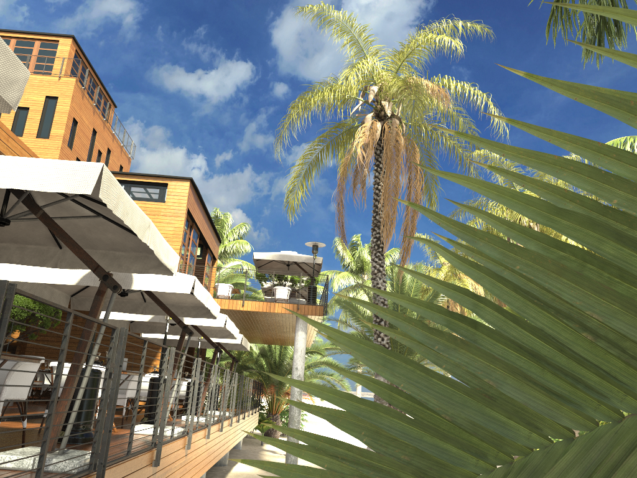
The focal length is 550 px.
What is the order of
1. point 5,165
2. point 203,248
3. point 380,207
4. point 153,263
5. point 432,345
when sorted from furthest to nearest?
point 203,248
point 380,207
point 153,263
point 5,165
point 432,345

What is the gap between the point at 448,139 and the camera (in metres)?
16.0

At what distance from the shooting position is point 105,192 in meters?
3.41

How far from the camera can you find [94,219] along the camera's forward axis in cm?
515

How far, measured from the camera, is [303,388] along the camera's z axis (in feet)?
1.91

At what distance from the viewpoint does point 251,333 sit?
2373cm

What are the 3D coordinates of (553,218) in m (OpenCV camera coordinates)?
(0.16, -0.01, 0.38)

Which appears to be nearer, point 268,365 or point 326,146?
point 326,146

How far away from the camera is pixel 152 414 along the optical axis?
8.63 metres

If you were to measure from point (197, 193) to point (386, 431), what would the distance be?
1917cm

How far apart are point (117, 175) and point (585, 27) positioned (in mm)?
13859

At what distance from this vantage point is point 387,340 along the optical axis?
13.9 meters

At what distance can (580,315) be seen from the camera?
0.38m

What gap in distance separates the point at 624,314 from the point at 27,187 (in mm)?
3535

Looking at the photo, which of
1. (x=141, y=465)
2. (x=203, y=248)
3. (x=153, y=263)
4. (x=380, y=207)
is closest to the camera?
(x=141, y=465)

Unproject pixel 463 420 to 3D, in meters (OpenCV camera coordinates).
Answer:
(0.12, 0.16, 0.45)

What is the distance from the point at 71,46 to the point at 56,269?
27.5 meters

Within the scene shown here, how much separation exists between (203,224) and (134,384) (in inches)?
520

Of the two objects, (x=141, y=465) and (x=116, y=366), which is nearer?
(x=116, y=366)

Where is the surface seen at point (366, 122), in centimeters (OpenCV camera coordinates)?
(133, -291, 1519)

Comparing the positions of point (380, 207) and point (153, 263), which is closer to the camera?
point (153, 263)

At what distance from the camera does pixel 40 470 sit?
2.98 metres

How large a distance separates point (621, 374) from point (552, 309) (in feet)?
0.22
